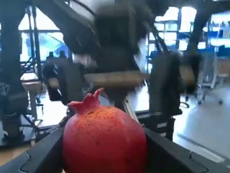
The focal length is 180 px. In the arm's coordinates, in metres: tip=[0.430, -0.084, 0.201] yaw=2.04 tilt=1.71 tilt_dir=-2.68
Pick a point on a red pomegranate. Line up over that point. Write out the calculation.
Red pomegranate: pixel (103, 150)
Spot straight below the gripper: (104, 136)
Offset right in the image ≈ -0.002 m
Offset up in the image ≈ -0.027 m
Image right, in the arm's axes = (cos(yaw), sin(yaw)) = (cos(2.04), sin(2.04)) = (-0.452, 0.892)
Image up, in the arm's axes = (-sin(yaw), cos(yaw)) = (-0.892, -0.452)
Move = offset right × image right + offset up × image up = -0.002 × (-0.452, 0.892) + (-0.027) × (-0.892, -0.452) = (0.025, 0.010) m
New position = tip + move = (0.430, -0.084) + (0.025, 0.010) = (0.455, -0.074) m
Distance to move = √(0.025² + 0.010²) = 0.027 m
Lined up before moving (within 0.02 m)? 0.027 ≥ 0.02, so no
